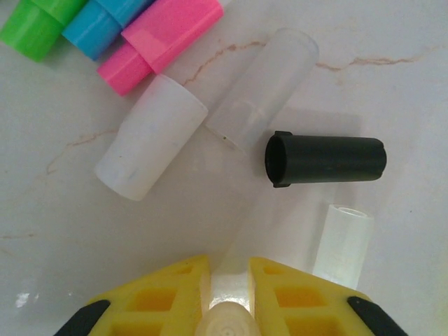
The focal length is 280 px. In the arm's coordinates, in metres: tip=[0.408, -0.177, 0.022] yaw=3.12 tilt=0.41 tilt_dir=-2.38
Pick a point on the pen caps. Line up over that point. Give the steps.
Pen caps: at (150, 147)
Where the gripper would land: (227, 266)
Error right in the image ≈ -0.023 m
Error up in the image ≈ 0.044 m
Image right, in the arm's axes = (cos(yaw), sin(yaw)) = (cos(3.12), sin(3.12)) = (-1.000, 0.022)
Image up, in the arm's axes = (-sin(yaw), cos(yaw)) = (-0.022, -1.000)
Move = error right × image right + error up × image up = -0.023 × (-1.000, 0.022) + 0.044 × (-0.022, -1.000) = (0.022, -0.045) m
Goal = tip + move = (0.408, -0.177) + (0.022, -0.045) = (0.430, -0.222) m
Distance to move = √(0.022² + (-0.045)²) = 0.050 m
Lined up before the move (within 0.02 m)? 0.050 ≥ 0.02, so no
